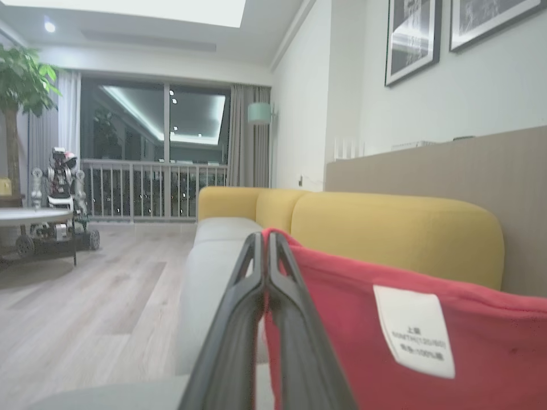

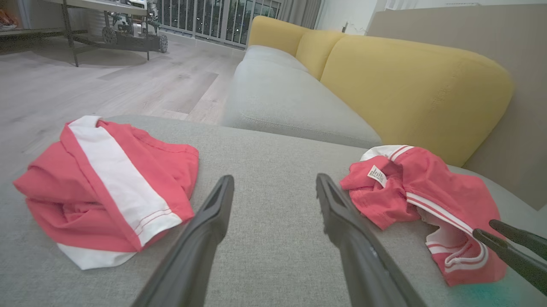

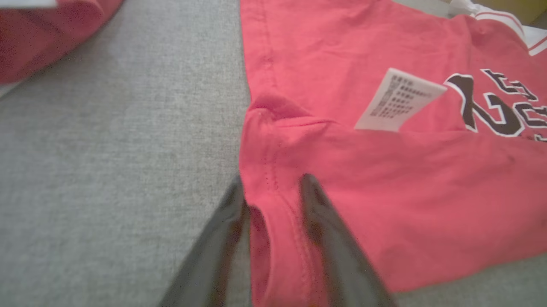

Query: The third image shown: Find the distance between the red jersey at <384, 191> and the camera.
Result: Around 0.1 metres.
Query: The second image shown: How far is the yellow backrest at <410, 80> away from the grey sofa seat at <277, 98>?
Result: Around 0.5 metres.
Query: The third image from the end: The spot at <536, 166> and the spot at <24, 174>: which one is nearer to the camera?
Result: The spot at <536, 166>.
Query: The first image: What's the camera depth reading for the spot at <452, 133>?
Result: Around 1.3 metres.
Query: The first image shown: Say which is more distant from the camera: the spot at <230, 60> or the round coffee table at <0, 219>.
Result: The spot at <230, 60>.
